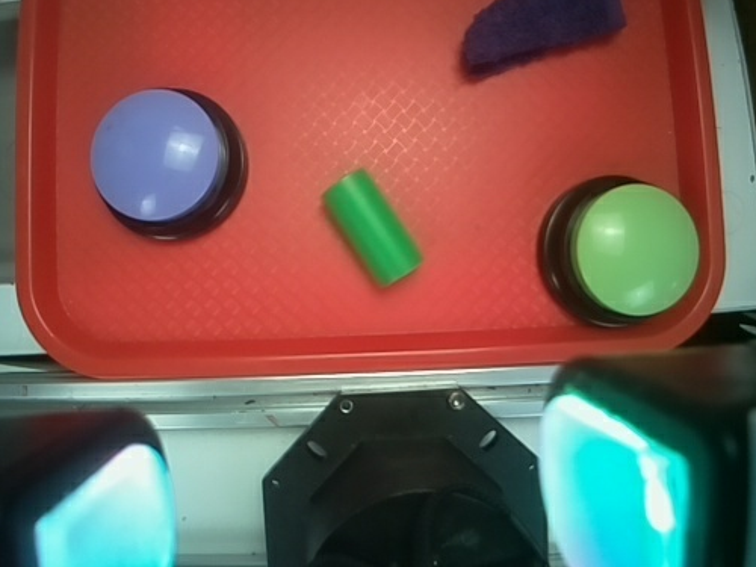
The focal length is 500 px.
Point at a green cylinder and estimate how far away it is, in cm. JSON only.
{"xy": [371, 227], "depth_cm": 27.3}
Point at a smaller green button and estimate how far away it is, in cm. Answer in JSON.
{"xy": [634, 250], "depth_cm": 25.6}
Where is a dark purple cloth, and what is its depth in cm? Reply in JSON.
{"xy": [549, 3], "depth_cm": 28.0}
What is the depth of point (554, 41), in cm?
28.1
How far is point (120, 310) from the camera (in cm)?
28.4
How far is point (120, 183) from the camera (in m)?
0.255
